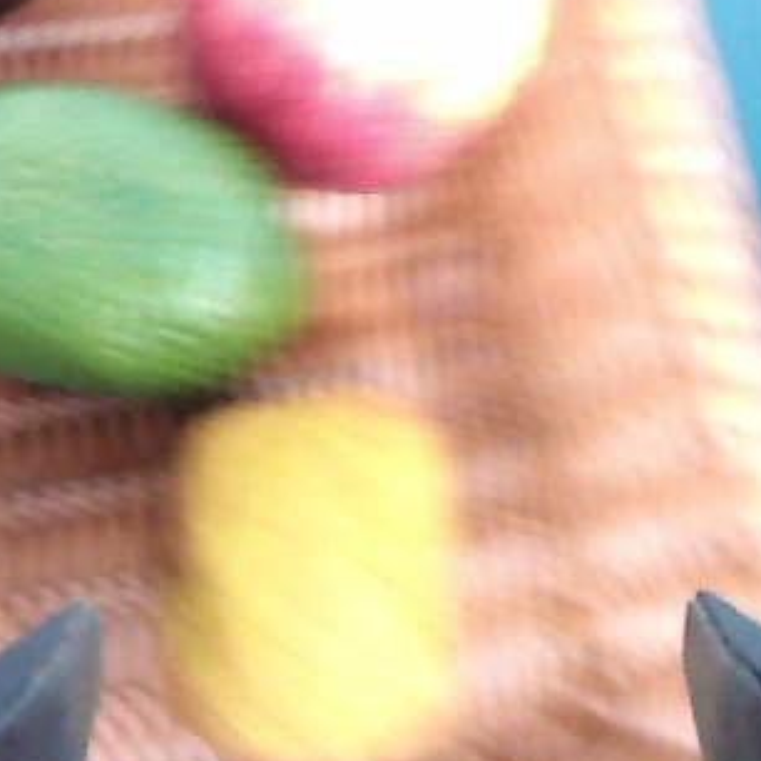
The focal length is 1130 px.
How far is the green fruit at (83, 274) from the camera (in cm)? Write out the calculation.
True size ~ 5.8 cm
Edges: (83, 85), (83, 389)
Size in the image = 389 - 85 = 304 px
Distance = focal length * true size / size in the image = 1130 * 5.8 / 304 = 21.6 cm
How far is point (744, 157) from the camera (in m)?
0.301
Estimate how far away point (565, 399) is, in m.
0.241
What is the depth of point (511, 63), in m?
0.217
